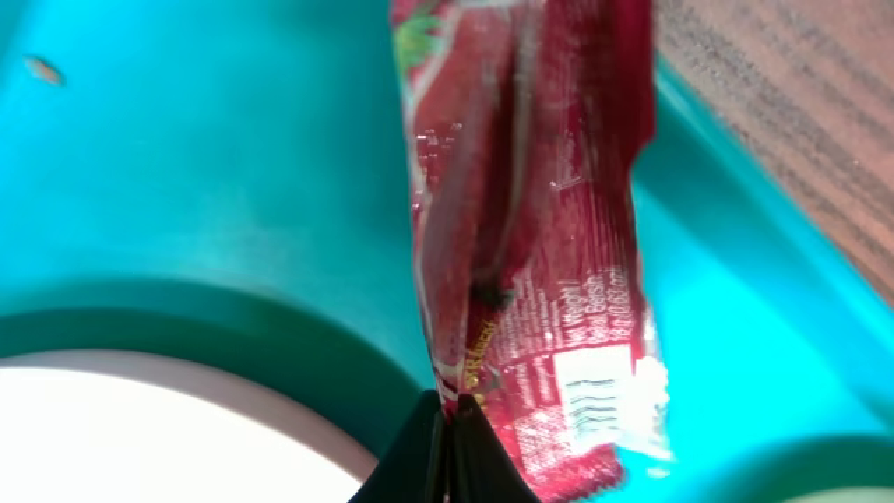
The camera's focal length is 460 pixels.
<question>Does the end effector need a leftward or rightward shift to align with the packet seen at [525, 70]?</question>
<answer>Right.</answer>
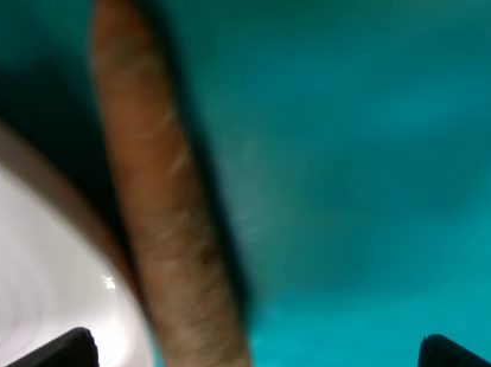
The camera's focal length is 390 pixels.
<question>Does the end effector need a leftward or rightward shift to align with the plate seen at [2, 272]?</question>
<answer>Left.</answer>
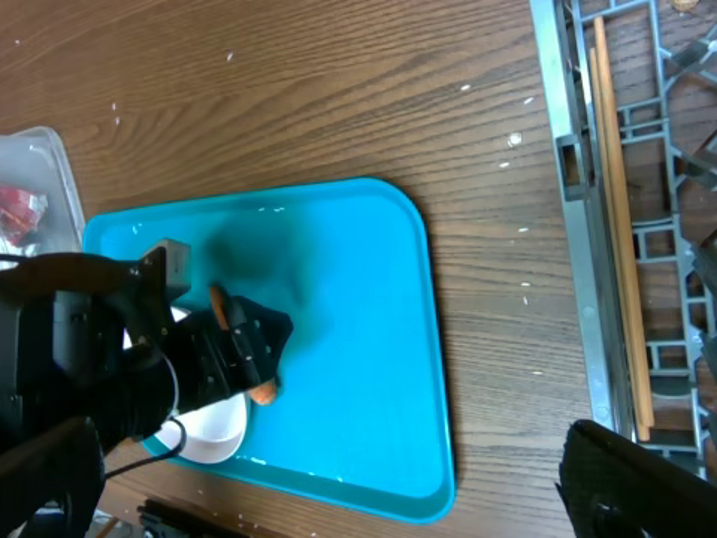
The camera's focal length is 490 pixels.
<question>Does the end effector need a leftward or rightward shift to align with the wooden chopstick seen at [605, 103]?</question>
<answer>Right.</answer>
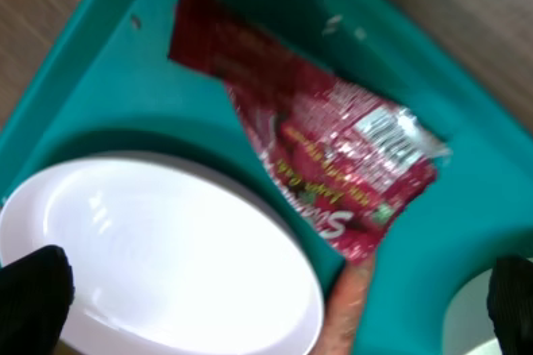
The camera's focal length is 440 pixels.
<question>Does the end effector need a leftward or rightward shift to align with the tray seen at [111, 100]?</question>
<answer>Left.</answer>
